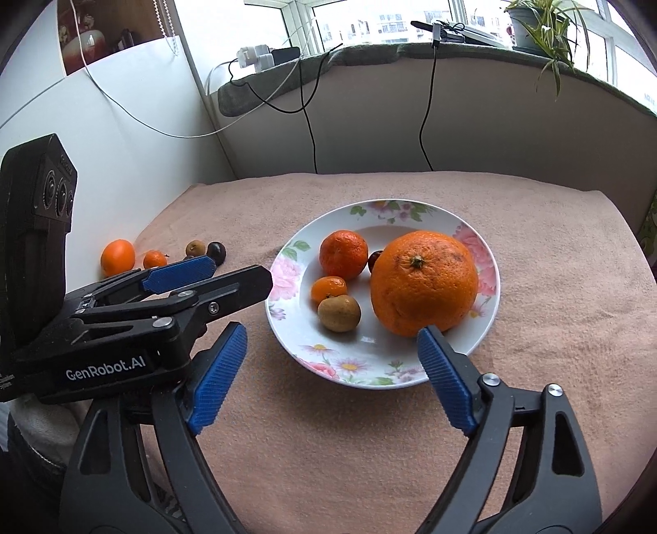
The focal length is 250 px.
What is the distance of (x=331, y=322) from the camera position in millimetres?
172

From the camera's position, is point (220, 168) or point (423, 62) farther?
point (220, 168)

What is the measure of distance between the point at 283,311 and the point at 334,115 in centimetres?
40.4

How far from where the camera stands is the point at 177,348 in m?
0.067

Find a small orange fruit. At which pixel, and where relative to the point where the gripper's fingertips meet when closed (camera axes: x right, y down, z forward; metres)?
(329,290), offset (-0.002, -0.014, 0.060)

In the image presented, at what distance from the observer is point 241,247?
0.297m

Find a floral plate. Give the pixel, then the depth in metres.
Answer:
[415, 212], 0.227 metres

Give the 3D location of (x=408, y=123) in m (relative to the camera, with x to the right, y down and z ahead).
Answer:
(0.141, -0.245, 0.394)

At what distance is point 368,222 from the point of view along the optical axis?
9.50 inches

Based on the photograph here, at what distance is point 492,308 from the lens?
0.444 ft

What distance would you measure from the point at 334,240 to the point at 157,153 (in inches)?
18.52

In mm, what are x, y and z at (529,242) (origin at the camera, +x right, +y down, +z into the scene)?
(203, -18, 199)

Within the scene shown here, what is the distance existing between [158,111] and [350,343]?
0.574 m

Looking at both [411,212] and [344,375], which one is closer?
[344,375]

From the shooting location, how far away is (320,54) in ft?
1.175

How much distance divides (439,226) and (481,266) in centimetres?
5.8

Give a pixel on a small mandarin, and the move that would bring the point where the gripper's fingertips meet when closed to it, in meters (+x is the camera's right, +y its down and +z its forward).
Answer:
(155,259), offset (-0.243, -0.037, 0.161)

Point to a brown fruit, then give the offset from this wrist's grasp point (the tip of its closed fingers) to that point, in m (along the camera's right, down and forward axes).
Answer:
[339,313], offset (0.005, 0.000, 0.040)

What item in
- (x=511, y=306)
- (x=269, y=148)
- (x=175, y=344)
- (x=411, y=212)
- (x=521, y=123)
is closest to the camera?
(x=175, y=344)

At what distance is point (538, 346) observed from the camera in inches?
5.10

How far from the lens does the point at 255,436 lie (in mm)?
138
